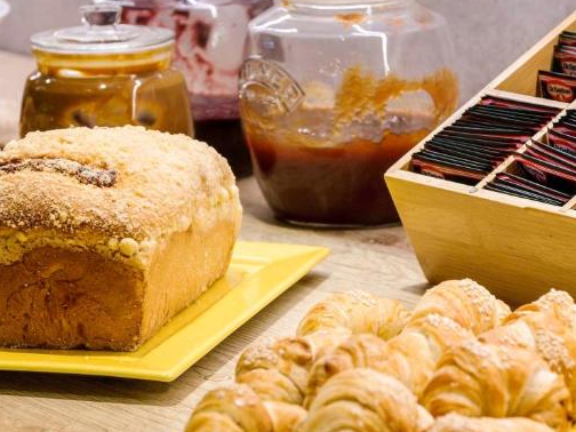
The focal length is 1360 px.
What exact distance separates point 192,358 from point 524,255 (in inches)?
12.6

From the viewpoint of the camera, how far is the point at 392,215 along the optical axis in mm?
1607

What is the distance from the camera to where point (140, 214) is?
121 cm

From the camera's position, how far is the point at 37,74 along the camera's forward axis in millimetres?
1565

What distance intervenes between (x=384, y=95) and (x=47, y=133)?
0.40 metres

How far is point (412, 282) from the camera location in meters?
1.41

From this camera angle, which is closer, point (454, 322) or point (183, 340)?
point (454, 322)

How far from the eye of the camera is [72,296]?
1.23 m

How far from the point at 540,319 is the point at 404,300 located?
12.0 inches

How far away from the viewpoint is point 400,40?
1.53 metres

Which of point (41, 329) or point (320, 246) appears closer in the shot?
point (41, 329)

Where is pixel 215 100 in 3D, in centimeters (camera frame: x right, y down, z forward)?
(-9, -15, 177)

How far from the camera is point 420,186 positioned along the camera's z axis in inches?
51.0

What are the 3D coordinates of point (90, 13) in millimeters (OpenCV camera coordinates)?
(-222, -229, 1539)

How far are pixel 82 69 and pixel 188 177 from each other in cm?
29

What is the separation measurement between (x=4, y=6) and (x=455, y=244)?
3.57 ft

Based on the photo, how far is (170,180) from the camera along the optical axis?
50.4 inches

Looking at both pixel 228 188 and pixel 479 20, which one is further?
pixel 479 20

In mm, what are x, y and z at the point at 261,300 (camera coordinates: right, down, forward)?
(-26, 82, 1330)

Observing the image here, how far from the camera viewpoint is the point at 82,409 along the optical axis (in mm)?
1161

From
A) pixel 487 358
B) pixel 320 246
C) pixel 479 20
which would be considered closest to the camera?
pixel 487 358

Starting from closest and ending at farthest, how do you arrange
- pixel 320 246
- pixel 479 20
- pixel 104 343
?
pixel 104 343 → pixel 320 246 → pixel 479 20

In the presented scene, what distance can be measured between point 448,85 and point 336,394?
74cm
